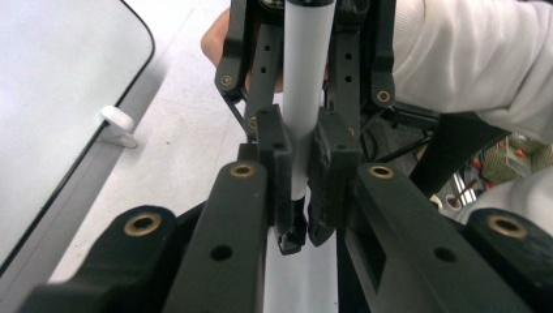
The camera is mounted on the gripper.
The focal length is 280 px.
[request] Please identify which of the spot at pixel (324, 151) and the spot at pixel (77, 128) is nearest the camera.
[reply] The spot at pixel (324, 151) is the nearer one.
[request] Estimate depth: the spot at pixel (330, 104). Report lengths in inches.
[reply] I'd estimate 5.1in.
[request] Give the depth of the spot at pixel (333, 284) relative to the camera. Report lengths in inches.
[reply] Somewhere near 8.2in.
